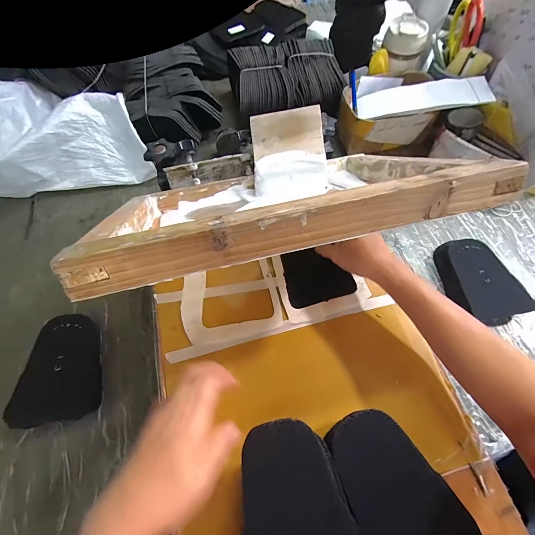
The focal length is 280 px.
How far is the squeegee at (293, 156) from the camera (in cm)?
39.1
